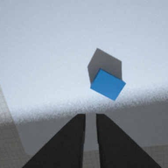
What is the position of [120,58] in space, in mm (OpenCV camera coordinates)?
(74, -53, 217)

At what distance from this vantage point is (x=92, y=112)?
0.837 ft

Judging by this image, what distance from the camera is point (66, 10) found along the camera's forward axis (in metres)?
0.20

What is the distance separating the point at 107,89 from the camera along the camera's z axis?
0.675ft

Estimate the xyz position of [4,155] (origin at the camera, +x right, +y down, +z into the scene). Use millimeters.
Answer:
(-225, 202, 316)

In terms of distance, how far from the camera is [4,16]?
21.7 centimetres

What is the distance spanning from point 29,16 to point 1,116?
9.66 inches

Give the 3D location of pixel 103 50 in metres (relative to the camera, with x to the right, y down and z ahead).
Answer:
(0.041, -0.068, 0.216)

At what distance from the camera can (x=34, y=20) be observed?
214 mm

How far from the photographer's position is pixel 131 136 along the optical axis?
0.862ft

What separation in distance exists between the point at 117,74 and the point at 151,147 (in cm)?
21.4

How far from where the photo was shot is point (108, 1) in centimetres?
19.3

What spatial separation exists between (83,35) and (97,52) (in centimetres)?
4.2

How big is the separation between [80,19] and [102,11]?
4.4cm

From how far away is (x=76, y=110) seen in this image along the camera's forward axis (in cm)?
25.8

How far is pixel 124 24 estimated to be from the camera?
0.658 feet
